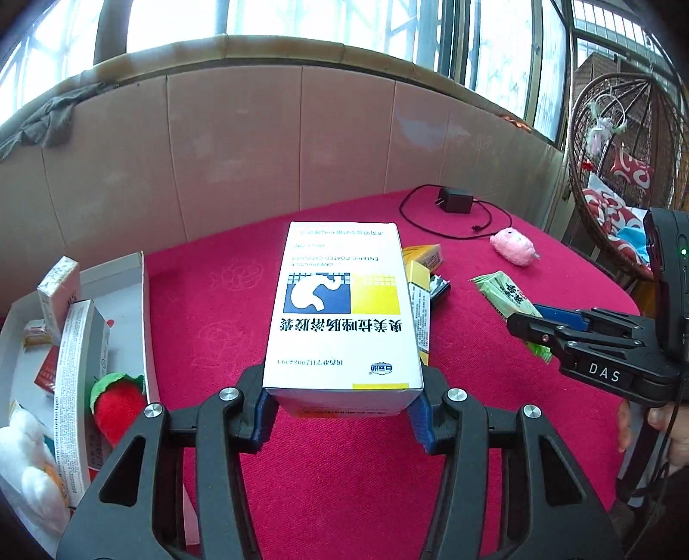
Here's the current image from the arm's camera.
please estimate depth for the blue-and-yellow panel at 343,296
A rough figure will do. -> 4 inches
